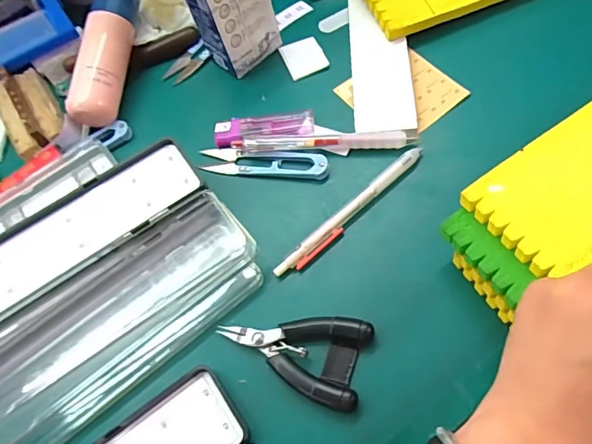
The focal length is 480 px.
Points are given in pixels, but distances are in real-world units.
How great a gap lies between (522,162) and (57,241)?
0.312 m

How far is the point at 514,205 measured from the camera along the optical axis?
0.272m

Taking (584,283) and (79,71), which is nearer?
(584,283)

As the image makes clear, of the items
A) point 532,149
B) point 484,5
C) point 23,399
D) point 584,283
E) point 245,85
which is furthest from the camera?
point 245,85

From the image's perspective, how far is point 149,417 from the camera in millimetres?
303

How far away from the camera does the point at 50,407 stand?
1.015ft

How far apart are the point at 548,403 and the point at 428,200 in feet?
0.539

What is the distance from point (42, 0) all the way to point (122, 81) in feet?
0.334

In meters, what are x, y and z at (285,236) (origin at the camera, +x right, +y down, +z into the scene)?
(-0.007, 0.010, 0.344)

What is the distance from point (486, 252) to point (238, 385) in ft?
0.564

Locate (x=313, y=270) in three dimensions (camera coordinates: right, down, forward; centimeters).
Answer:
(1.3, 3.4, 33.5)

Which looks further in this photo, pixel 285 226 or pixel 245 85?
pixel 245 85

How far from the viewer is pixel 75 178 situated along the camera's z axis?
1.309 ft

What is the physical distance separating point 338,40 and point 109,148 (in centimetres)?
22.4

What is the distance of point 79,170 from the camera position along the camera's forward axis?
40.1 centimetres

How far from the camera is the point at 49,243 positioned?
0.343 meters

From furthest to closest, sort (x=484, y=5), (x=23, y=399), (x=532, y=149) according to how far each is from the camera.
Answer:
(x=484, y=5)
(x=23, y=399)
(x=532, y=149)

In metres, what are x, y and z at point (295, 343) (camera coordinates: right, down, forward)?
(0.000, 0.078, 0.308)

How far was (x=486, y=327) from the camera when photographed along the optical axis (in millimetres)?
293

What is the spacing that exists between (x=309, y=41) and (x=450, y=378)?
305mm

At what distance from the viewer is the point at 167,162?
1.180ft

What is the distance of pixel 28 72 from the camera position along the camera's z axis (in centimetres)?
44.8

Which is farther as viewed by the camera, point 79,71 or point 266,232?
point 79,71
